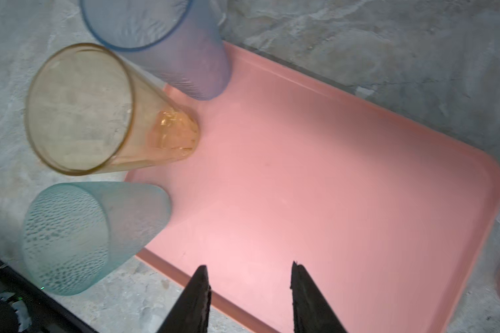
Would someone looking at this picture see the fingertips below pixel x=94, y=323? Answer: No.
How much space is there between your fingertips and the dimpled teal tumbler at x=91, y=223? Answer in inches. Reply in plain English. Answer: The Euclidean distance from the gripper fingertips to the dimpled teal tumbler at x=91, y=223 is 5.4 inches.
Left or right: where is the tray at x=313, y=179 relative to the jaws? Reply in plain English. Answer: With the gripper as reference, the tray at x=313, y=179 sits to the right.
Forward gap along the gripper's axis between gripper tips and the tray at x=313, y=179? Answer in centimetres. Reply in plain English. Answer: For the fingertips to be even with the tray at x=313, y=179, the arm must advance 15.7 centimetres.
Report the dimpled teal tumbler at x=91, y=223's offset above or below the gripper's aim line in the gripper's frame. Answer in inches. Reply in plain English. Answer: The up/down offset of the dimpled teal tumbler at x=91, y=223 from the tool axis, in the gripper's frame, is 1.3 inches down.
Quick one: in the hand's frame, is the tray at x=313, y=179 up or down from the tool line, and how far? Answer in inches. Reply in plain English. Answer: For the arm to point straight at the tray at x=313, y=179, its up/down shift in the gripper frame is 2.2 inches down.
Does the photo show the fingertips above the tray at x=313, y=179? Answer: No.
